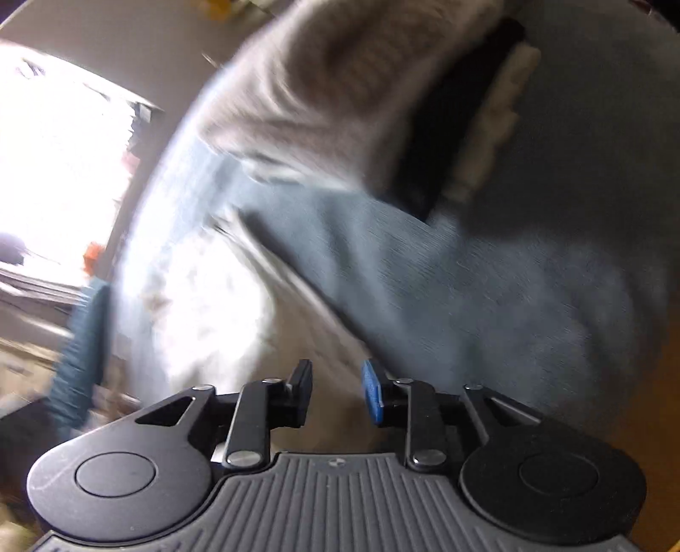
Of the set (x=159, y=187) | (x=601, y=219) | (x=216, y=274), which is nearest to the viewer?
(x=601, y=219)

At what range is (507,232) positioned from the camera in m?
0.18

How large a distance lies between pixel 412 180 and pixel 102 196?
2.88 meters

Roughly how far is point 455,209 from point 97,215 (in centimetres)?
294.8

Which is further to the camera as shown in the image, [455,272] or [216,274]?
[216,274]

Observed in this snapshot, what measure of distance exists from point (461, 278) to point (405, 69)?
14.0cm

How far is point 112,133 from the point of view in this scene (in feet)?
6.15

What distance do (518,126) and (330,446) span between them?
0.27m

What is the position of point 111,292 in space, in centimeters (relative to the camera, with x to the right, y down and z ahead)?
(-117.6, -0.1, 135.1)

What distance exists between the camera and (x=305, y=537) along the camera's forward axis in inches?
1.53

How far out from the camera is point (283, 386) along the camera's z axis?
0.10m

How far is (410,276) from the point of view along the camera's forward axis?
0.22 m

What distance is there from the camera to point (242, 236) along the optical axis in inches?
15.41

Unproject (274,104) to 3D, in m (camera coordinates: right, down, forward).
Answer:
(-0.039, -0.116, 0.168)

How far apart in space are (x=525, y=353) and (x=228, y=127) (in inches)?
11.17

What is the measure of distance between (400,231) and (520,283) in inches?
4.05

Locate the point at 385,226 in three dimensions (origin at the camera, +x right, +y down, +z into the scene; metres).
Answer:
(0.038, -0.053, 0.249)

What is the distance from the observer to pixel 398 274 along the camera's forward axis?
228 millimetres

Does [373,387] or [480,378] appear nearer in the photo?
[373,387]

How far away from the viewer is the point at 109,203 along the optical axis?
6.992 ft

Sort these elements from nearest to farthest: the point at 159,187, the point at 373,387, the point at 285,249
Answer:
the point at 373,387 → the point at 285,249 → the point at 159,187

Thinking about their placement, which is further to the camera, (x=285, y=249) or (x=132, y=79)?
(x=132, y=79)

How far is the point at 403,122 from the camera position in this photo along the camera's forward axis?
0.583ft
